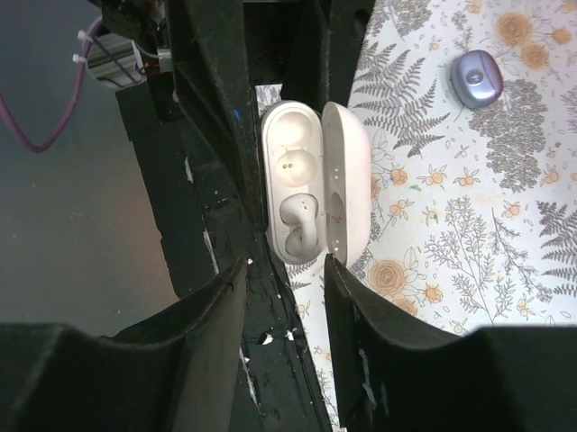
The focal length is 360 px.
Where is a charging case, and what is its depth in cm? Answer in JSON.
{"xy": [317, 157], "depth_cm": 13.9}
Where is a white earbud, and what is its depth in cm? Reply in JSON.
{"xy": [299, 209], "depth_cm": 13.6}
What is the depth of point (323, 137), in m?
0.138
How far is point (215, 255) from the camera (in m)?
0.413
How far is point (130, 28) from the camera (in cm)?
32.5
